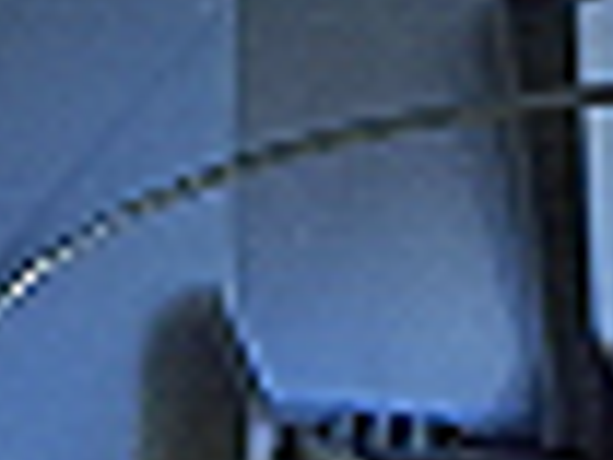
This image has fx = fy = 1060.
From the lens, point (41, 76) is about 17 inches away.
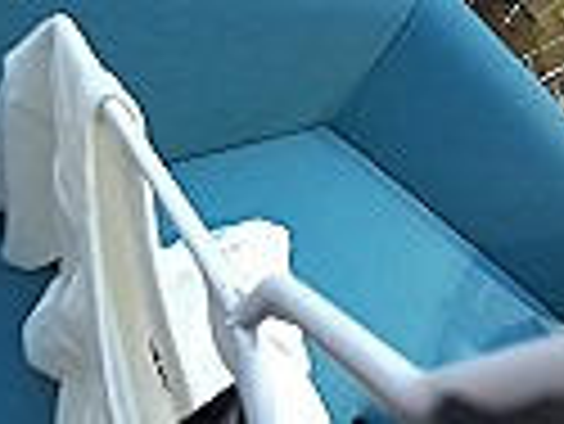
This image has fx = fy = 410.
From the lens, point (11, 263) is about 17 inches away.
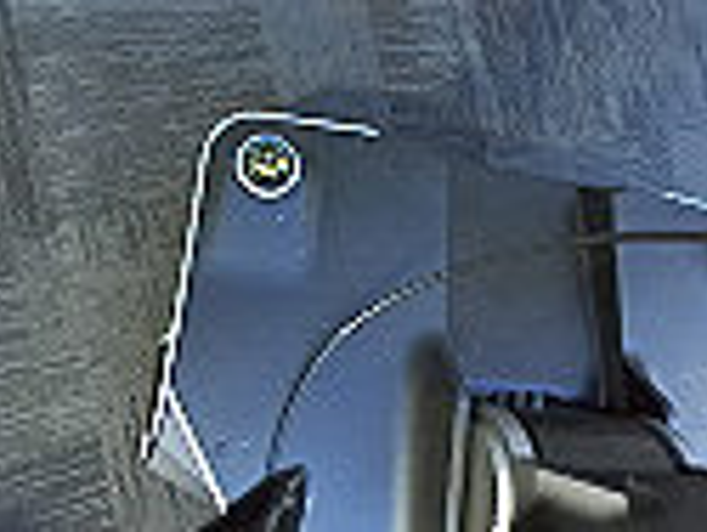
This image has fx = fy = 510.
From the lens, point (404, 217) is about 18 inches away.
